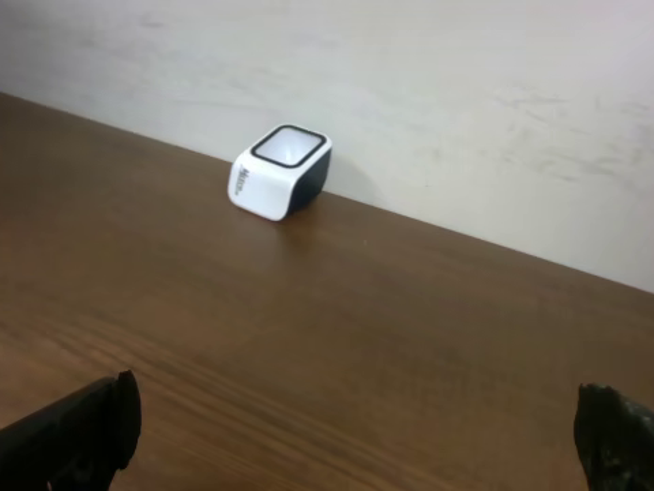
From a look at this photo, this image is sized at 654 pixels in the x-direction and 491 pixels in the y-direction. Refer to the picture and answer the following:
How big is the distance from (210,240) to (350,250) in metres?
0.158

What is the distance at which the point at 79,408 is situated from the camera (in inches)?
3.21

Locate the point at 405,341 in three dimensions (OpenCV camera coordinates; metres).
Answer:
(0.070, 0.086, 0.392)

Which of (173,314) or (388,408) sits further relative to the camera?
(173,314)

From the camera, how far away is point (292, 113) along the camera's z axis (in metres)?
0.633

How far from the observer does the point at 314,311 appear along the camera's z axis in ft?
1.340

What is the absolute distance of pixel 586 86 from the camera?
1.614 feet

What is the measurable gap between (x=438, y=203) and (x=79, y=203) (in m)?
0.447

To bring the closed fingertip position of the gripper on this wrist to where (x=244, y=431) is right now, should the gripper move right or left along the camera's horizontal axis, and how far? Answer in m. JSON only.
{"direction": "left", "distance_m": 0.057}

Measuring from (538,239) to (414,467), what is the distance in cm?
41.0

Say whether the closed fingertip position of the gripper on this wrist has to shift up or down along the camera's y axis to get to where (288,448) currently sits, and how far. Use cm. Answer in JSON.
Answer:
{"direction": "down", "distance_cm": 9.4}

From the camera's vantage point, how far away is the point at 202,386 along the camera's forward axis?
12.31 inches

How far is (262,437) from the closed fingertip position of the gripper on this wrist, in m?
0.214

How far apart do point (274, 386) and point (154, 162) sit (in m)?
0.447

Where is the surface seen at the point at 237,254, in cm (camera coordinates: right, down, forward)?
(-9.4, 0.9, 47.3)

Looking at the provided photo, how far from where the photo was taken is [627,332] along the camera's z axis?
46.6 centimetres

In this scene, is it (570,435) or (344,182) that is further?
(344,182)

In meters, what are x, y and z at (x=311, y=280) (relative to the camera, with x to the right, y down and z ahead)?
(-0.015, 0.035, 0.454)

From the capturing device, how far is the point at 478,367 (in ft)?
1.237

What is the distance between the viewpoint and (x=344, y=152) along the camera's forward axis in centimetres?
63.1

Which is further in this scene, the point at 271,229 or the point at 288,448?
the point at 271,229

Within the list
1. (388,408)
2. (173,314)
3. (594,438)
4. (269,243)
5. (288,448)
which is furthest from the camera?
(269,243)

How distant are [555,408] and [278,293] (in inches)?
10.13

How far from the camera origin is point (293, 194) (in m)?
0.534

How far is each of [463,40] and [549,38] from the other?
95mm

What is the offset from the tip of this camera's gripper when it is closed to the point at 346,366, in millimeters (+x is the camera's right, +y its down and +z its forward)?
(12, 62, 258)

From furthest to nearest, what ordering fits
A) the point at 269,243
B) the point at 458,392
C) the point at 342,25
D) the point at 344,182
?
1. the point at 344,182
2. the point at 342,25
3. the point at 269,243
4. the point at 458,392
